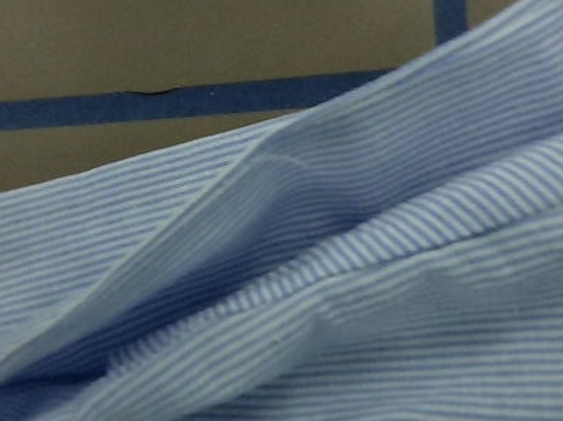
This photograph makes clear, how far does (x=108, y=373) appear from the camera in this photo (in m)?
0.186

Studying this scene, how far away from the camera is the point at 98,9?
8.64 inches

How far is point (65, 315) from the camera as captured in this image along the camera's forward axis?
7.31 inches

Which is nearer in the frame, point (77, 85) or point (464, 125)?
point (464, 125)

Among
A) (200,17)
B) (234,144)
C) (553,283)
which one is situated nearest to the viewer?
(553,283)

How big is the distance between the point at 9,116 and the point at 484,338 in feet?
0.540

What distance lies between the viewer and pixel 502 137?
17.1 cm

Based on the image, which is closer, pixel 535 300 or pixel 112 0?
pixel 535 300

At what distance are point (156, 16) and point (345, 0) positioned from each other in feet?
0.202

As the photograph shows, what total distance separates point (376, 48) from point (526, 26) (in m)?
0.045

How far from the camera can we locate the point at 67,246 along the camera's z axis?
0.202 m

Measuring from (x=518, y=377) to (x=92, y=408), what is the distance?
4.30 inches

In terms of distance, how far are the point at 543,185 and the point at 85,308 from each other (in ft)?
0.411

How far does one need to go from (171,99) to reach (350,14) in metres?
0.062

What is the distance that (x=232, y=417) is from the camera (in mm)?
182

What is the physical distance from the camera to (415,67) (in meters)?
0.172

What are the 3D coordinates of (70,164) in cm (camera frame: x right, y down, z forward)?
(-6.7, -1.5, 21.5)

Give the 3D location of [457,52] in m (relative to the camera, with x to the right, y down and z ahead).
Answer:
(0.047, -0.042, 0.171)

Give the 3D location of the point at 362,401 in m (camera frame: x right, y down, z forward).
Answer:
(0.022, 0.051, 0.173)

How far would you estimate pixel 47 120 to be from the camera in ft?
0.718

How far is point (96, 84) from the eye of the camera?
216mm

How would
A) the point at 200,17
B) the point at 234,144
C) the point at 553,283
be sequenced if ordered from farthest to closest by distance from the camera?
the point at 200,17
the point at 234,144
the point at 553,283

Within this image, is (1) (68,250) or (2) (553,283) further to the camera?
(1) (68,250)
